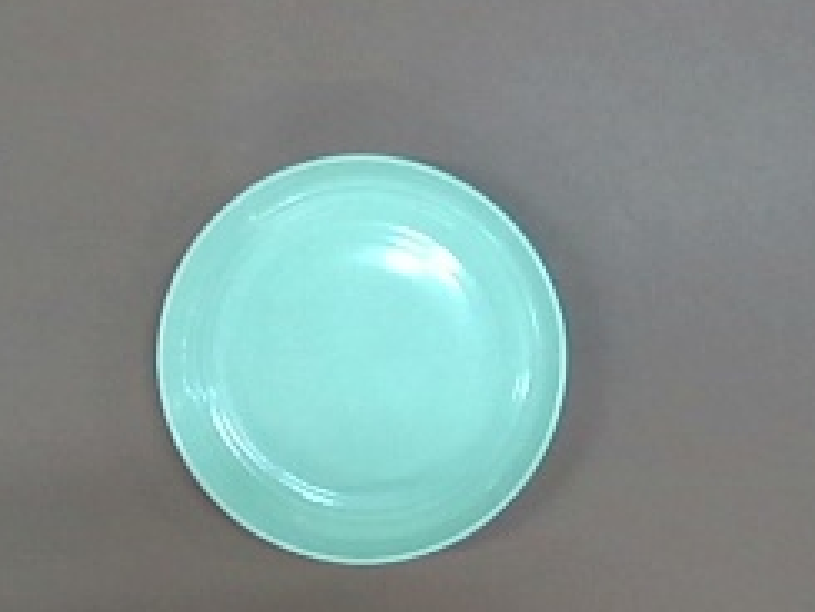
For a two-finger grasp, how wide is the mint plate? The breadth of the mint plate is about 7.8 in.
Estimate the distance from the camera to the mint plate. The mint plate is at a depth of 25.1 in.
